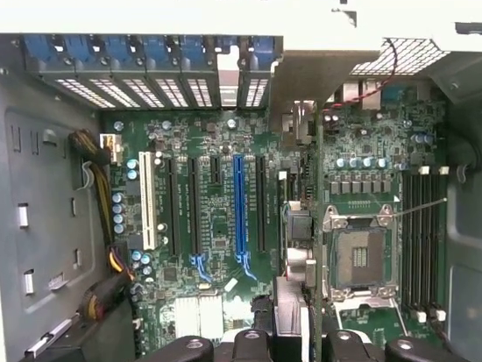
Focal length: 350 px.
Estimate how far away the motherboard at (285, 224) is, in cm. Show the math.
Physical span ~ 26.5 cm
Endpoints: (117, 239), (398, 215)
Apparent span = sqrt((398 - 117)**2 + (239 - 215)**2) = 282 px
Depth = focal length * physical span / apparent span = 350 * 26.5 / 282 = 32.9 cm
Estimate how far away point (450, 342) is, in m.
0.35
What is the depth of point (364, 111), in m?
0.33
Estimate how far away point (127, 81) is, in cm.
22.0
